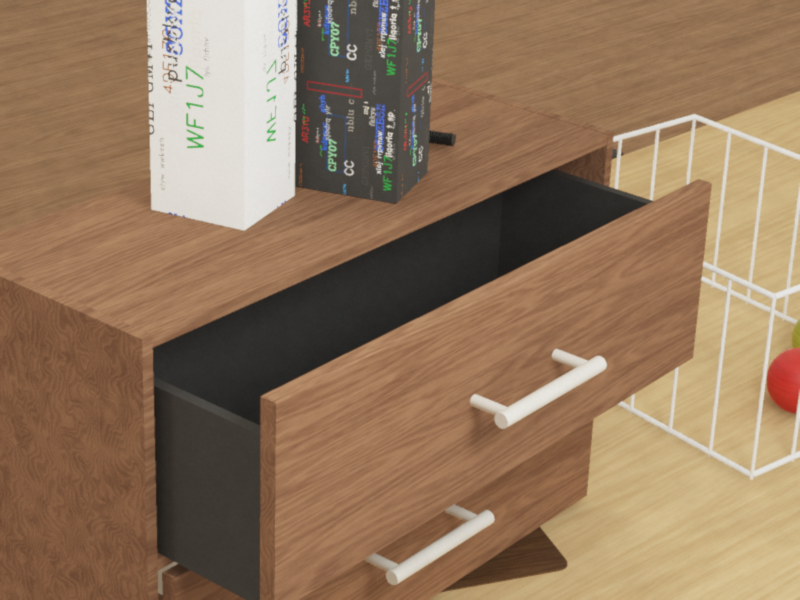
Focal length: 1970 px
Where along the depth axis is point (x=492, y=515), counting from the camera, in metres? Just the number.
1.45

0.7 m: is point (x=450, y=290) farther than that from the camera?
Yes

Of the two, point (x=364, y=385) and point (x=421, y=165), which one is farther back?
point (x=421, y=165)

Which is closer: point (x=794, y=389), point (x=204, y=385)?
point (x=204, y=385)

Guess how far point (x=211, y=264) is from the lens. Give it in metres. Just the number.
1.26

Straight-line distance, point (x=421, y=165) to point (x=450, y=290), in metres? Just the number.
0.18

